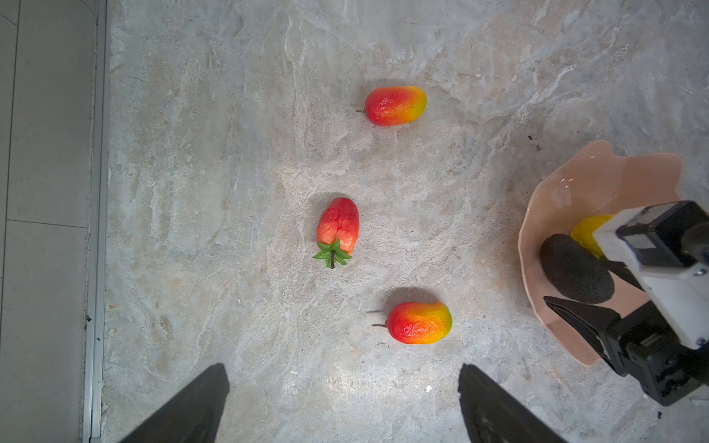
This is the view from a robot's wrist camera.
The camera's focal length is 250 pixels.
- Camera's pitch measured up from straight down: 8°
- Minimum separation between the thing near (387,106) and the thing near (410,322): 8.4 inches
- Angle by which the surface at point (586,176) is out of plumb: 60°
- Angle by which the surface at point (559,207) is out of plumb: 79°
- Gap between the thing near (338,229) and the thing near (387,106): 3.9 inches
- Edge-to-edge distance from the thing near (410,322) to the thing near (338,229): 3.2 inches
